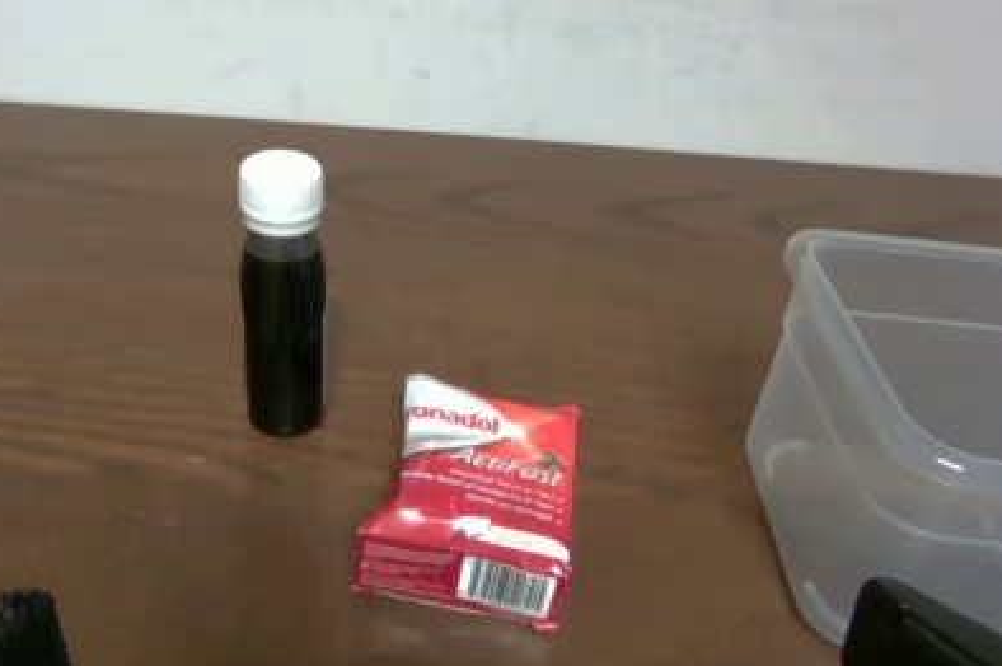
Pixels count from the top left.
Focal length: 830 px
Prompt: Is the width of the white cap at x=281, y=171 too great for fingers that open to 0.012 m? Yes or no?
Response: Yes

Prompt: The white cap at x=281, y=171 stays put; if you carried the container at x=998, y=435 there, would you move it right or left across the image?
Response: Left

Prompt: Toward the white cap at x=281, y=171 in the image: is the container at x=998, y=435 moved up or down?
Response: Up

